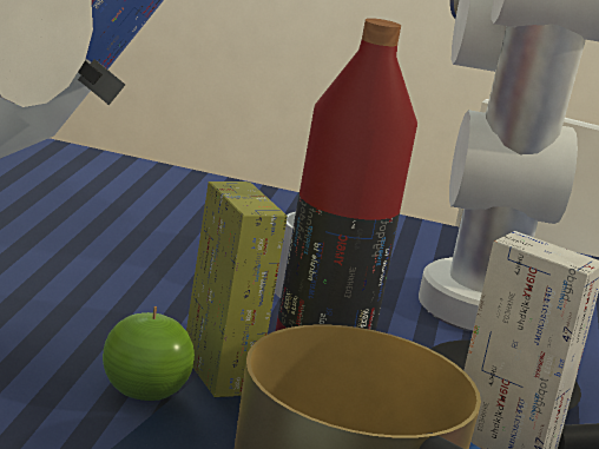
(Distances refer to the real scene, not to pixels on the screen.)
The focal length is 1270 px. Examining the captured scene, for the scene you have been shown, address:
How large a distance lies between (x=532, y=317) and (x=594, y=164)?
147.6 centimetres

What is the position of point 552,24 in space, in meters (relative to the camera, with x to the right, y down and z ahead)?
(0.231, -0.183, 1.163)

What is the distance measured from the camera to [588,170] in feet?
7.916

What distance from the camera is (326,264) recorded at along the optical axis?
3.498 feet

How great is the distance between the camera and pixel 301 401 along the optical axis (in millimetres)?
1000

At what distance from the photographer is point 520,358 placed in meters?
1.004

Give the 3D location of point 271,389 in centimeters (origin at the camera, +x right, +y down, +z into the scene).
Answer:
(-2.1, 12.6, 97.6)

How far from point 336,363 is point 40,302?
1.044 ft

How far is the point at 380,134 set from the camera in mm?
1027

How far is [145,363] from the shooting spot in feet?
3.240

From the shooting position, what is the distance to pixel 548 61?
3.871 feet

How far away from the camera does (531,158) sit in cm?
122.2

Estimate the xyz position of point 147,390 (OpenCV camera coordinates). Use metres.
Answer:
(-0.118, 0.130, 0.996)

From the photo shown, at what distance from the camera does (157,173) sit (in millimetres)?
1571

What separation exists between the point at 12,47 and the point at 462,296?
594 mm

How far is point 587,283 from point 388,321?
324mm
